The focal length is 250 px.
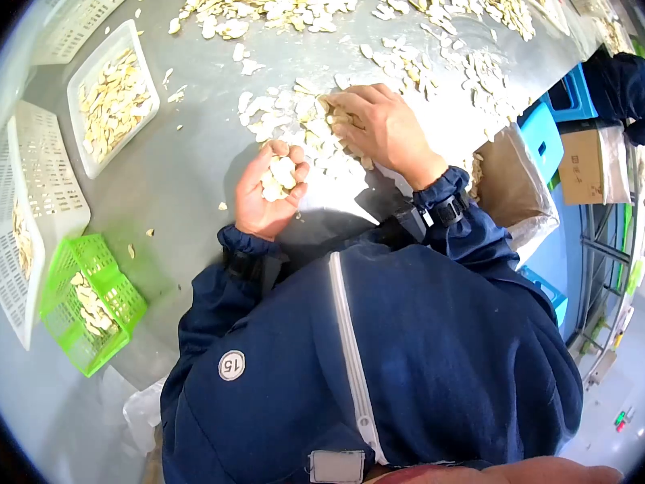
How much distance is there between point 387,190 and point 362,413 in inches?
12.68

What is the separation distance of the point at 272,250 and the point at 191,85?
296 millimetres

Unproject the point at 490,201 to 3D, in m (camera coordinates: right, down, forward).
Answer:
(0.610, -0.144, 0.743)

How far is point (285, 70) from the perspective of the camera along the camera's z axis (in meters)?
0.31

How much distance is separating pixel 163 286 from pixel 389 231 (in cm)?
41.4

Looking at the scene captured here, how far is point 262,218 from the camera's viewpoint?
1.076 feet

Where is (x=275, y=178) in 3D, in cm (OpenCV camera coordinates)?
(-6.0, -8.0, 30.4)

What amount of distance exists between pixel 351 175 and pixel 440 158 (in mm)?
135

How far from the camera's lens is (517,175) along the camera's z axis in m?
0.55

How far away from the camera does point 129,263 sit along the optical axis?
0.36 meters

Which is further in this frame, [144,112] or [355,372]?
[144,112]

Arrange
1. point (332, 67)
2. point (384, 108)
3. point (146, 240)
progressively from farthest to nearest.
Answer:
point (146, 240) > point (332, 67) > point (384, 108)

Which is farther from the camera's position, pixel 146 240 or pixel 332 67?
pixel 146 240

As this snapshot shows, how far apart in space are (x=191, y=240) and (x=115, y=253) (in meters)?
0.18

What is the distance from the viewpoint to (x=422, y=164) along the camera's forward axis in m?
0.28

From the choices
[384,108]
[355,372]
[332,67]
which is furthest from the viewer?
[332,67]

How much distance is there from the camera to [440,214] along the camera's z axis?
289mm

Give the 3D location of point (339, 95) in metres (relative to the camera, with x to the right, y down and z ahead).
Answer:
(0.021, -0.191, 0.283)

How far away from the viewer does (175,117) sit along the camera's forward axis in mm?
304

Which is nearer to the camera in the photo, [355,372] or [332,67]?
[355,372]

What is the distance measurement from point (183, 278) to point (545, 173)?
1.15m

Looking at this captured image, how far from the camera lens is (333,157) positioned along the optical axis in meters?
0.35

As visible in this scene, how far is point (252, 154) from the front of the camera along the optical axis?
340 millimetres
